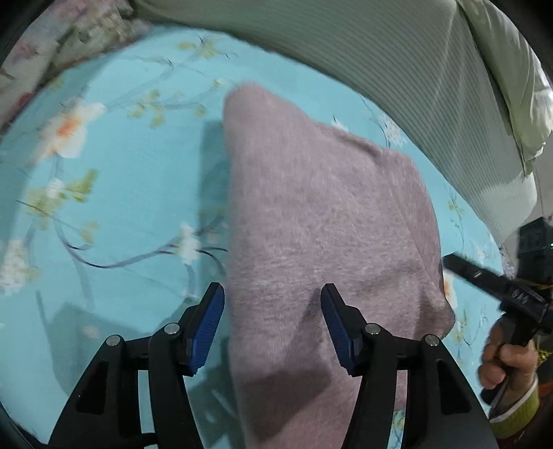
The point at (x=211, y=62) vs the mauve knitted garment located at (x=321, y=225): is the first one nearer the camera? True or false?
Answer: False.
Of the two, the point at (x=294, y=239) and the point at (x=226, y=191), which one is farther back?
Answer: point at (x=226, y=191)
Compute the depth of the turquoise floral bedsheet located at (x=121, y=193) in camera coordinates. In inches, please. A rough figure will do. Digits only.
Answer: 6
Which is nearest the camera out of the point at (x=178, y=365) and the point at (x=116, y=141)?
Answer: point at (x=178, y=365)
